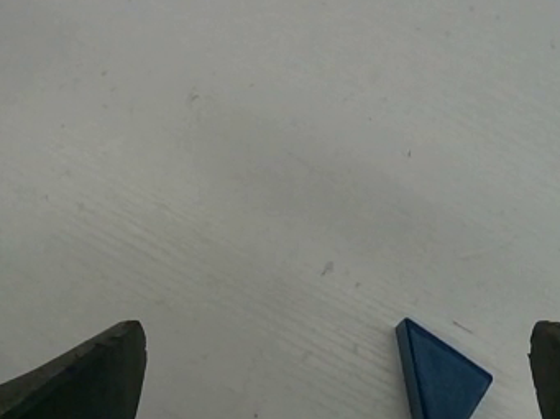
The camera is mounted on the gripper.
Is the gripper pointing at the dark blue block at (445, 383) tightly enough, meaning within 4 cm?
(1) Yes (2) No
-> 2
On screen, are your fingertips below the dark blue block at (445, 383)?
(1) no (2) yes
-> 1
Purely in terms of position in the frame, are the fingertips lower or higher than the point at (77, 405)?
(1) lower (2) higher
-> 2
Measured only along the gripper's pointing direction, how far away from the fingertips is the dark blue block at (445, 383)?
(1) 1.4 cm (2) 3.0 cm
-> 2
